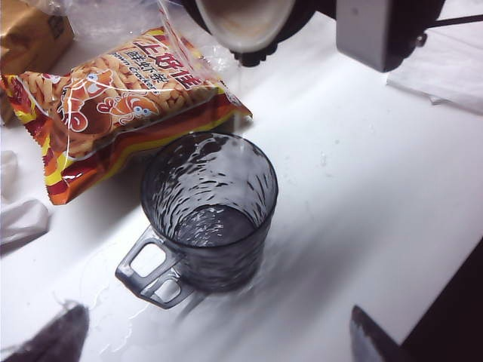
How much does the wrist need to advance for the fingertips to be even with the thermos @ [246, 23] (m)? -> About 0.078 m.
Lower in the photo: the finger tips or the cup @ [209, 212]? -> The finger tips are lower in the photo.
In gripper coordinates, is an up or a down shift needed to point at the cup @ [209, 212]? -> In gripper coordinates, pointing straight at the cup @ [209, 212] requires the gripper to move down.
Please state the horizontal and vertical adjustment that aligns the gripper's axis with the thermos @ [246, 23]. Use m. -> Needs 0.008 m right and 0.069 m up to point at the thermos @ [246, 23].
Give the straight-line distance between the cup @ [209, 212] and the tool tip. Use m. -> It's 0.177 m.
